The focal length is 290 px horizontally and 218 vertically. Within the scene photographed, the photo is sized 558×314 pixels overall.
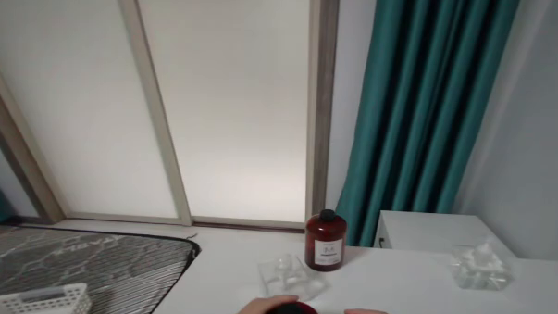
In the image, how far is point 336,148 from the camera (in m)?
1.29

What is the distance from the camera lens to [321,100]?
4.073 ft

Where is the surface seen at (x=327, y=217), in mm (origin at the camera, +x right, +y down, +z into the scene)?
(85, 139, 488)

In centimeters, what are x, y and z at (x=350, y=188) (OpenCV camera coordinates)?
(33.3, 19.0, 129.9)

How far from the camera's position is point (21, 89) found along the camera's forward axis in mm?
1678

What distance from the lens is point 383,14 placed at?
3.125ft

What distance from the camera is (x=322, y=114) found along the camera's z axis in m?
1.27

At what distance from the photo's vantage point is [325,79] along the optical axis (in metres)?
1.19

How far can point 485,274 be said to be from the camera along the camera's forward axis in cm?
47.0

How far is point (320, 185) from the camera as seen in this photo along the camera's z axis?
1440mm

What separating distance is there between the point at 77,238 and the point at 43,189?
1.48 metres

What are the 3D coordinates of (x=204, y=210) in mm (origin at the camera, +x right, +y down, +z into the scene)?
(-498, 491, 2007)

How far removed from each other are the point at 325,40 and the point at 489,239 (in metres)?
1.04

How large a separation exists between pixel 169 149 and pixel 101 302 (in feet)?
3.78

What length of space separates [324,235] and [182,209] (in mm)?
1628

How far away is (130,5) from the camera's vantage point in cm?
131.2

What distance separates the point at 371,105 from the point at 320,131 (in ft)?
0.95

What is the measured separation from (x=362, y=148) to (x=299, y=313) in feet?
3.23
